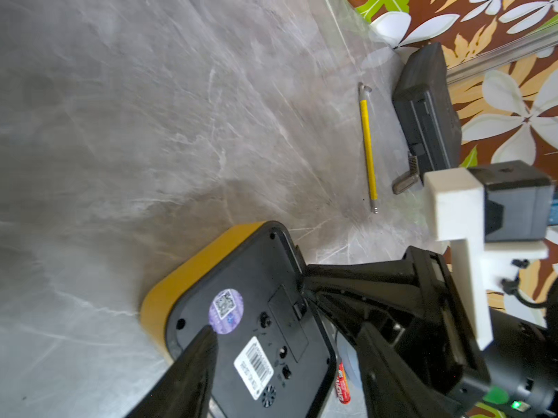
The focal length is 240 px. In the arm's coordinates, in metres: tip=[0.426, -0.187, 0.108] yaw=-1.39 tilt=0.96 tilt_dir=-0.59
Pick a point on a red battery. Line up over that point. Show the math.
Red battery: pixel (340, 391)
Spot straight below the gripper: (219, 313)
Offset right in the image ≈ 0.172 m
Offset up in the image ≈ -0.114 m
Image right, in the arm's axes = (cos(yaw), sin(yaw)) = (cos(-1.39), sin(-1.39)) = (0.180, -0.984)
Image up, in the arm's axes = (-sin(yaw), cos(yaw)) = (0.984, 0.180)
Move = offset right × image right + offset up × image up = 0.172 × (0.180, -0.984) + (-0.114) × (0.984, 0.180) = (-0.081, -0.190) m
Target = tip + move = (0.426, -0.187) + (-0.081, -0.190) = (0.345, -0.377) m
Length of the move = √((-0.081)² + (-0.190)²) = 0.207 m
Already lined up (within 0.02 m)? 0.207 ≥ 0.02, so no
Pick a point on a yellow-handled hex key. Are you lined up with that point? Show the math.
Yellow-handled hex key: pixel (363, 90)
Spot straight below the gripper: (219, 313)
Offset right in the image ≈ 0.240 m
Offset up in the image ≈ 0.252 m
Image right, in the arm's axes = (cos(yaw), sin(yaw)) = (cos(-1.39), sin(-1.39)) = (0.180, -0.984)
Image up, in the arm's axes = (-sin(yaw), cos(yaw)) = (0.984, 0.180)
Move = offset right × image right + offset up × image up = 0.240 × (0.180, -0.984) + 0.252 × (0.984, 0.180) = (0.291, -0.191) m
Target = tip + move = (0.426, -0.187) + (0.291, -0.191) = (0.717, -0.378) m
Length of the move = √(0.291² + (-0.191)²) = 0.348 m
Lined up (within 0.02 m)? 0.348 ≥ 0.02, so no
